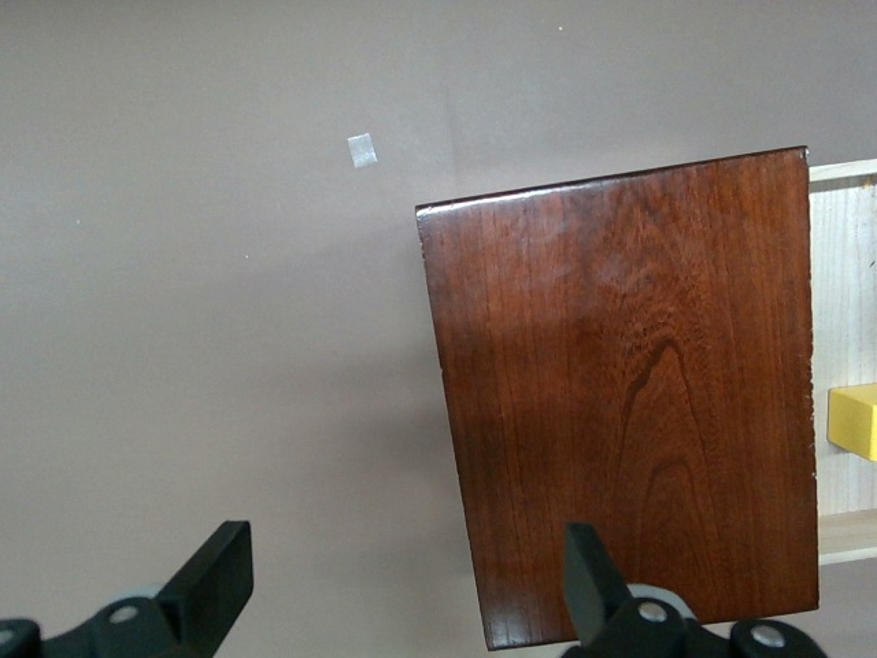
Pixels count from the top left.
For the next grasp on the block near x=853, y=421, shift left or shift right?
right
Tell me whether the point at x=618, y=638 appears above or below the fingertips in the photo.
below
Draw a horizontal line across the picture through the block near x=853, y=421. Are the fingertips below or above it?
below
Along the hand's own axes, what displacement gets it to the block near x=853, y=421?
right: 354 mm / down: 35 mm / forward: 276 mm
